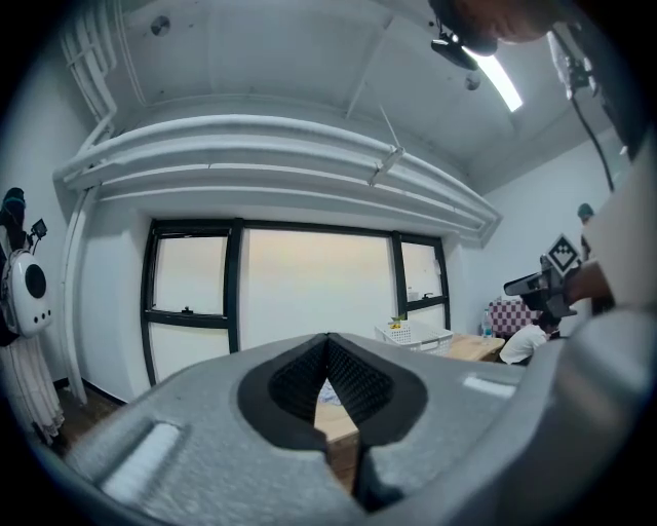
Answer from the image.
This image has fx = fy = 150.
Where along the depth axis is the point at column 295, row 167, counting from the camera (feet)? Answer: 3.2 ft
Distance of the point at column 442, row 289 from the lens (feet)? Answer: 6.3 ft
What's the 3D distance the point at column 468, row 321 to the point at column 230, row 251 (feet)? Answer: 9.5 ft
From where the camera sits, does the point at column 248, row 219 lie nearer than the point at column 434, row 308? Answer: Yes
Estimate the distance between the camera and the point at column 249, row 300. I need it in feet. Answer: 4.1 ft
I wonder if the point at column 468, row 321 is further away from the camera than the point at column 230, row 251. Answer: Yes
Please estimate how far the point at column 248, row 219 lies from the point at column 249, row 300. I need it in feet. Answer: 2.4 ft
